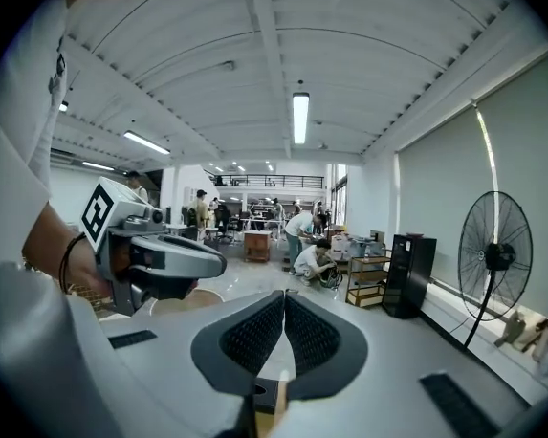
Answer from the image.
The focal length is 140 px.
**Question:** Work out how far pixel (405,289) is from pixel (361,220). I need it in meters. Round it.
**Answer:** 2.4

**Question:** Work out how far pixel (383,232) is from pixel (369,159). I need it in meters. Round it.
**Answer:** 1.8

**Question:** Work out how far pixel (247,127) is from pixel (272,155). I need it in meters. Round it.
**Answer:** 1.1

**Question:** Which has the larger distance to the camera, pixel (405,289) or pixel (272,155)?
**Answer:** pixel (272,155)

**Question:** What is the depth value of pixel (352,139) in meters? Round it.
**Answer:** 2.5

